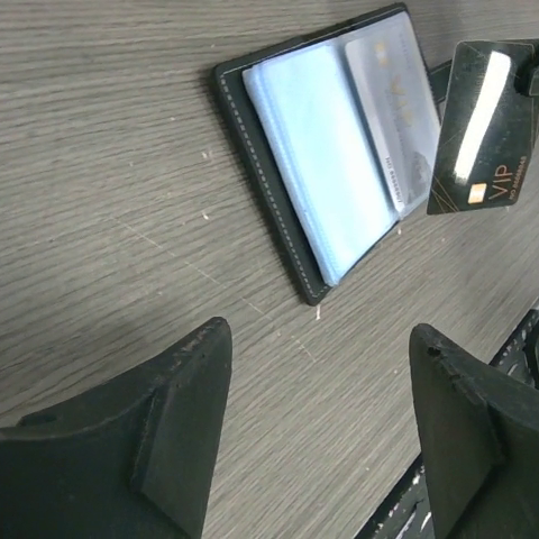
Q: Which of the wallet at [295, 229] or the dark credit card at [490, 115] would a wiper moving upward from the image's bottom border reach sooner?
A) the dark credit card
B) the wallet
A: B
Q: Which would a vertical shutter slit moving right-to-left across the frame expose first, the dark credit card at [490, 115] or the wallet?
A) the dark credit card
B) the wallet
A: A
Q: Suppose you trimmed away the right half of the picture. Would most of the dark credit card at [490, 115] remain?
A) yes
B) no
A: B
